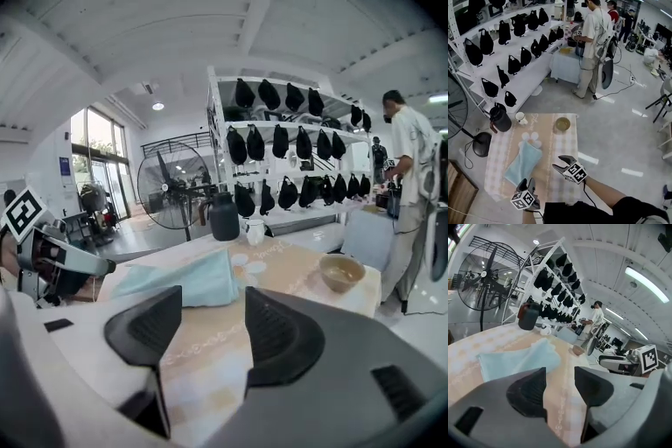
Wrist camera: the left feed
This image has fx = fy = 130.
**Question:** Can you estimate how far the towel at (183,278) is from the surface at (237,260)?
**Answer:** 20.3 cm

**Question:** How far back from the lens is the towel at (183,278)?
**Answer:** 32.5 cm

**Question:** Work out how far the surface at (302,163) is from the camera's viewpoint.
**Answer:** 315.7 cm

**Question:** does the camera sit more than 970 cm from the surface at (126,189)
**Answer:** Nope

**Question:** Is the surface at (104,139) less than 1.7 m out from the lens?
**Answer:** Nope

